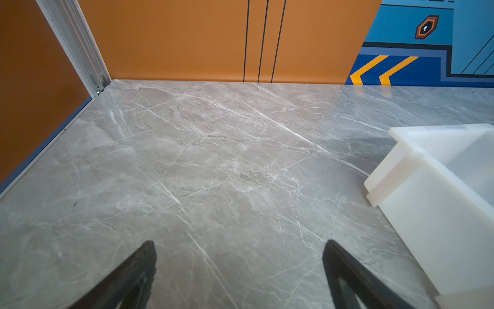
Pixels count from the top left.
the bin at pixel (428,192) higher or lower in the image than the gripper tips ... higher
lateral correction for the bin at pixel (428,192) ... 15.6 cm right
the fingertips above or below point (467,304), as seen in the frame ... above
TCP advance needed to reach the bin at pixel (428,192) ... 5.3 cm
